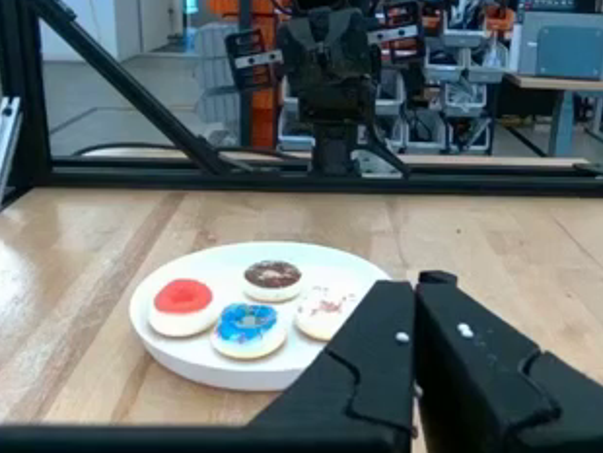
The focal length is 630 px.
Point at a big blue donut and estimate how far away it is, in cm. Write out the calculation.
Location: (249, 319)
Opposite edges: (218, 323), (275, 323)
Size in the image = 275 - 218 = 57 px
Real size ≈ 3.9 cm
Distance = focal length · real size / size in the image = 630 · 3.9 / 57 = 43.1 cm
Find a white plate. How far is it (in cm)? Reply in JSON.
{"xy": [214, 265], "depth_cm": 51.6}
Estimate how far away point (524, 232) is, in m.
0.66
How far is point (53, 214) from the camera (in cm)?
67.1
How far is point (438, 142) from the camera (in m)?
2.27
